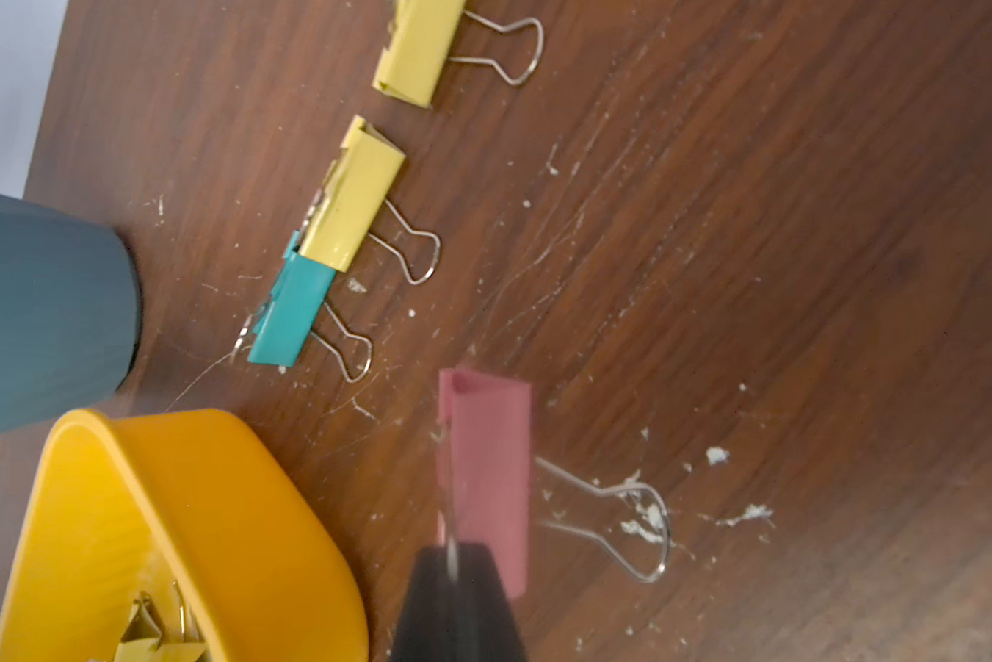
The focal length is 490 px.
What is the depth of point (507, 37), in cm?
16.7
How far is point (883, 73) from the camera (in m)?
0.113
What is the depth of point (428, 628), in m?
0.070
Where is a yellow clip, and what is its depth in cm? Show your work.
Position in the image: (362, 173)
Endpoints: (321, 263), (380, 134)
Apparent span = sqrt((380 - 321)^2 + (263 - 134)^2) = 142 px
Physical span ≈ 5.2 cm
Distance from the camera = focal length * physical span / apparent span = 490 * 5.2 / 142 = 17.9 cm
